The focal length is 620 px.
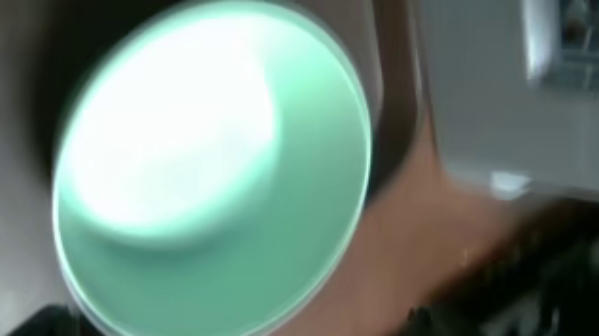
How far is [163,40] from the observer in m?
0.208

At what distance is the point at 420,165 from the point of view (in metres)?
0.331

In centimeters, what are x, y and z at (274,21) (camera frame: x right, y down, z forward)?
(-0.8, -4.8, 20.0)

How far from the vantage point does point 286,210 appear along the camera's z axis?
25.4 cm

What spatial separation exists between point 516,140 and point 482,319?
0.125m

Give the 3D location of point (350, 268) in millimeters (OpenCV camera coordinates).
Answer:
(25, 51, 321)

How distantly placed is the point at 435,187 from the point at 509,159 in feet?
0.174

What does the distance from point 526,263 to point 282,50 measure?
254 mm

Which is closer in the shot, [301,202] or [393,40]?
[301,202]

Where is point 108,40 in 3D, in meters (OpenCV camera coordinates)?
(-0.069, -0.046, 0.214)

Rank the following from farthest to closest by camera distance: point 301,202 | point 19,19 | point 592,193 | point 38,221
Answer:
point 592,193, point 301,202, point 38,221, point 19,19

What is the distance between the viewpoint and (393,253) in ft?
1.108

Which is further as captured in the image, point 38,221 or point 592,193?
point 592,193

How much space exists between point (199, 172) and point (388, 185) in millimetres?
111

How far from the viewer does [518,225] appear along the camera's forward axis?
401 millimetres

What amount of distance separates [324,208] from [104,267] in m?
0.087

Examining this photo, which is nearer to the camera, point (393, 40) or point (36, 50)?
point (36, 50)

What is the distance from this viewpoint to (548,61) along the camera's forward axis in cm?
26.4

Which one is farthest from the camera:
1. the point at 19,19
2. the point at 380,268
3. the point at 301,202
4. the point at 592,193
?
the point at 380,268

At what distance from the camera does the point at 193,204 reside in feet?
0.811

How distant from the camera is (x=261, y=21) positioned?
0.661 feet

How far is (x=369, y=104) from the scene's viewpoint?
0.976ft

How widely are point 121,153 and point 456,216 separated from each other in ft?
0.686
